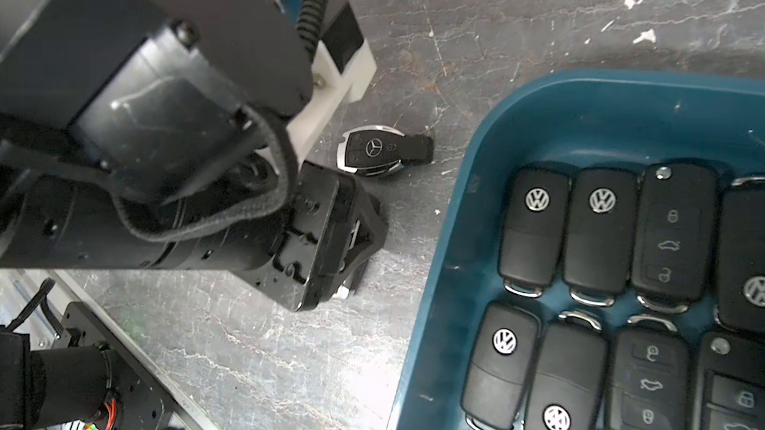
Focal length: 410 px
Viewed in portrait after a clockwise quarter-turn, does the BMW key at pixel (x=536, y=201) lie toward the bottom or top?
Bottom.

On which side should I place a label so it sits over the car key at pixel (x=565, y=396), left or right?
Right.

